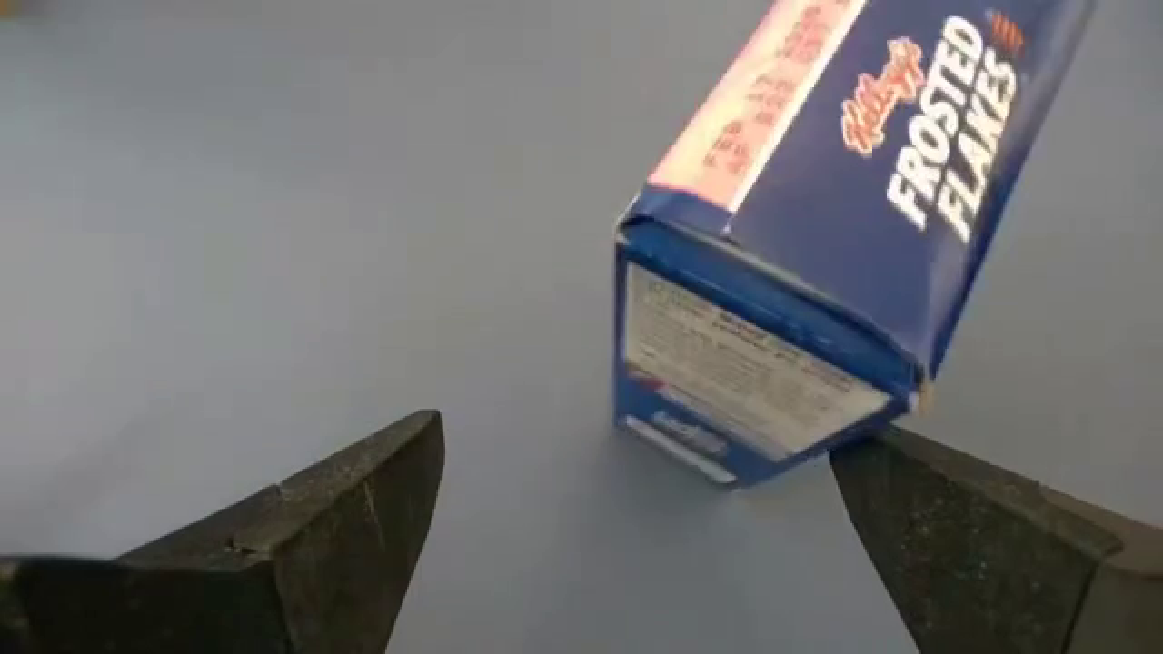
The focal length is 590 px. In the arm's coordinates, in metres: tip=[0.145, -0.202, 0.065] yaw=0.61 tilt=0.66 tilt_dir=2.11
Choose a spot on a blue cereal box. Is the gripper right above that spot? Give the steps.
Blue cereal box: at (809, 224)
Where the gripper would land: (607, 470)
Offset right in the image ≈ 0.015 m
Offset up in the image ≈ 0.019 m
Image right, in the arm's axes = (cos(yaw), sin(yaw)) = (cos(0.61), sin(0.61)) = (0.820, 0.573)
Image up, in the arm's axes = (-sin(yaw), cos(yaw)) = (-0.573, 0.820)
Move = offset right × image right + offset up × image up = 0.015 × (0.820, 0.573) + 0.019 × (-0.573, 0.820) = (0.001, 0.024) m
Goal = tip + move = (0.145, -0.202) + (0.001, 0.024) = (0.146, -0.178) m
Length of the move = √(0.001² + 0.024²) = 0.024 m
Lined up (within 0.02 m)? 0.024 ≥ 0.02, so no
